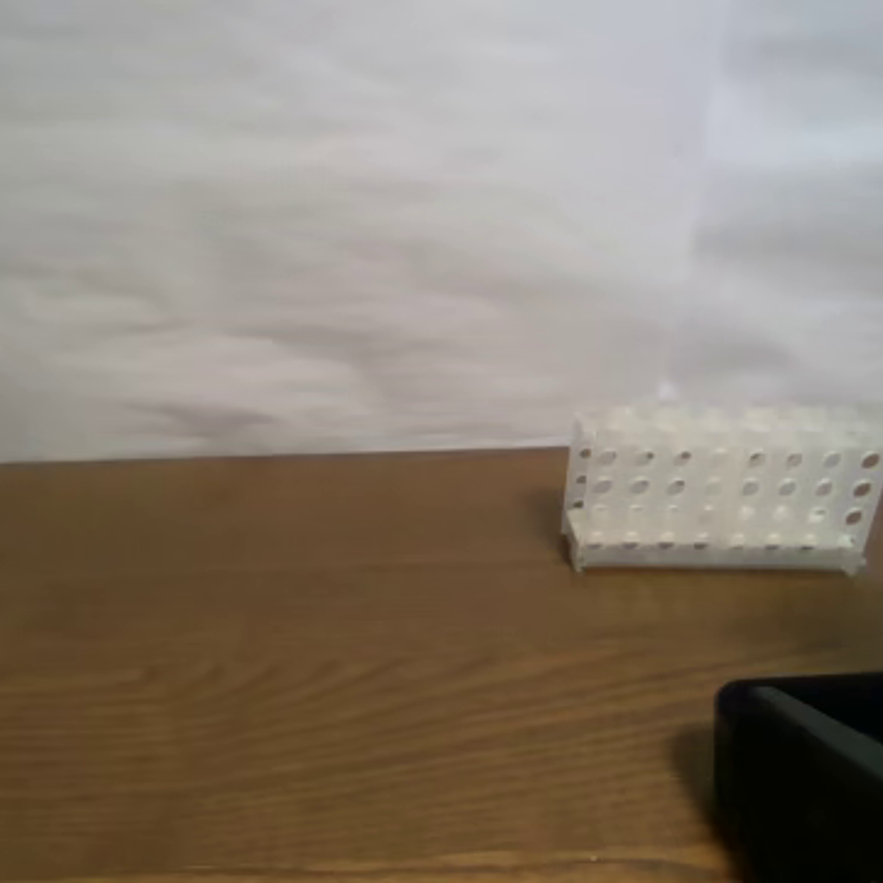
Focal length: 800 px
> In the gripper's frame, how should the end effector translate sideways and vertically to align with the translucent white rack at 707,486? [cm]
Right by 20.4 centimeters, down by 16.4 centimeters
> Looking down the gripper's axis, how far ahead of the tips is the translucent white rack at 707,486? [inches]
~14.2 inches
